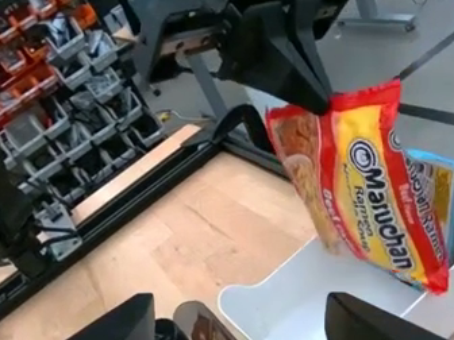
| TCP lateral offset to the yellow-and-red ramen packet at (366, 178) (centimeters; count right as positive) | 10 |
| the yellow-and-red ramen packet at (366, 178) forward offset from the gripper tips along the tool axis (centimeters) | 18 |
